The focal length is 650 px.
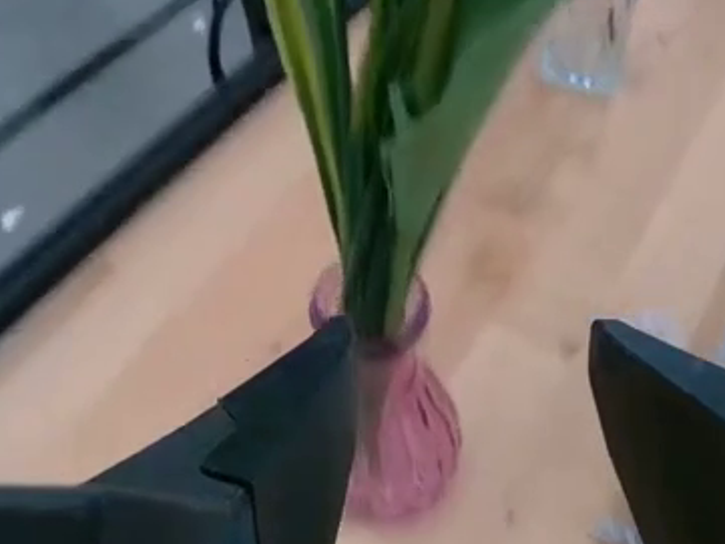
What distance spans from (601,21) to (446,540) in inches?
12.54

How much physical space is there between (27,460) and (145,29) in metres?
1.742

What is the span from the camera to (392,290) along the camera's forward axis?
17.2cm

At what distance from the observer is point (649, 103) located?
0.419m

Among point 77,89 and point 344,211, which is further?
point 77,89

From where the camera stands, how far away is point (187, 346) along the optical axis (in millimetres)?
346

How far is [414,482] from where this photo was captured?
28.4 centimetres

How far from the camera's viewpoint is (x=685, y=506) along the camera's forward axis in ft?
0.244

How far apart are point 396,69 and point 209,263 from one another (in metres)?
0.266

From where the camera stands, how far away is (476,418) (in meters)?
0.315

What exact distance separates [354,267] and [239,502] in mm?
111

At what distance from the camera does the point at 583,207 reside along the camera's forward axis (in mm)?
377

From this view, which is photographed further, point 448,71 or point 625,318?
point 625,318

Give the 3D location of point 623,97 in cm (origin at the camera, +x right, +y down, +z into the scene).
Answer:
(17.7, -11.8, 42.4)

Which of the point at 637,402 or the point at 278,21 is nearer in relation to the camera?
the point at 637,402

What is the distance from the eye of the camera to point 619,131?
407 mm

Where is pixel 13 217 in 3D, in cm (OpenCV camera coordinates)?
(-77.2, -12.2, 150.0)
